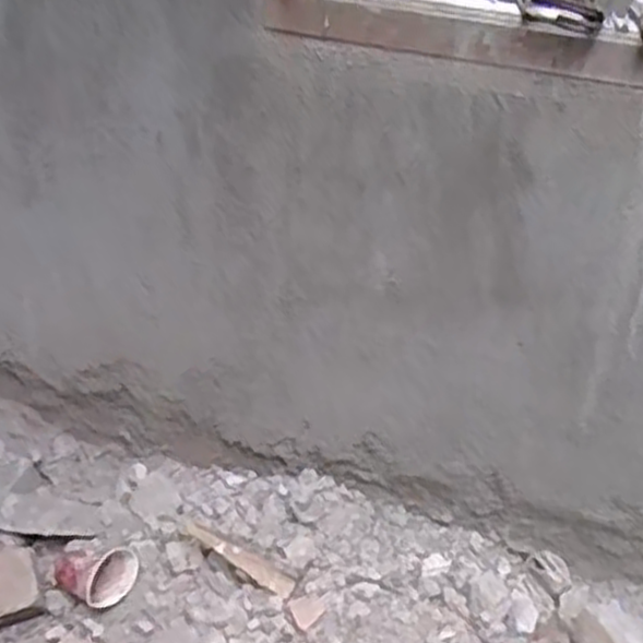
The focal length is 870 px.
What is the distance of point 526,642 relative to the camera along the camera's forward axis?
1044mm

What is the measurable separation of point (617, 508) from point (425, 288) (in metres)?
0.39

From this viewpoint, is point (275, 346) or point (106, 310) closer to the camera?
point (275, 346)

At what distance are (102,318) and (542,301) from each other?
0.66 m

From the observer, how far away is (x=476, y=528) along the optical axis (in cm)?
121.3

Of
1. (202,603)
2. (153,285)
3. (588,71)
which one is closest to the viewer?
(588,71)

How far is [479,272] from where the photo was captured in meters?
1.04

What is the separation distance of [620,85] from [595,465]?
1.600 feet

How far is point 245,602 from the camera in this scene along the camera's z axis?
1.08 metres

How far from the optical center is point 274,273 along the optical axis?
3.631ft

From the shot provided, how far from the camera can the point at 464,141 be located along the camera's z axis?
0.96 meters

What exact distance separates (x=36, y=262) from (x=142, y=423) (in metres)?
0.31

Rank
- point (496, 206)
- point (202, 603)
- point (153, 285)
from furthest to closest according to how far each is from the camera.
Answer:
point (153, 285), point (202, 603), point (496, 206)

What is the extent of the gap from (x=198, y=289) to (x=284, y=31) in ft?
1.27

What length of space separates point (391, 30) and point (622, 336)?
1.443 ft

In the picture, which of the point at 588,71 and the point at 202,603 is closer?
the point at 588,71

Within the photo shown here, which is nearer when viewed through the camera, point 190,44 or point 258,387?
point 190,44

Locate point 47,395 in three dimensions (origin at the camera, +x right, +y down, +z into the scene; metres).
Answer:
(-0.436, 0.118, 1.384)

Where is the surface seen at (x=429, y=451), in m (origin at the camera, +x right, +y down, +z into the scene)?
(0.146, 0.175, 1.182)

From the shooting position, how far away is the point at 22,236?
1.33 meters

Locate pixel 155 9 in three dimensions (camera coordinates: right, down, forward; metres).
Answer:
(-0.193, -0.364, 0.995)

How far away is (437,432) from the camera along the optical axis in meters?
1.17

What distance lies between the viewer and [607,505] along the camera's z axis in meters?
1.14
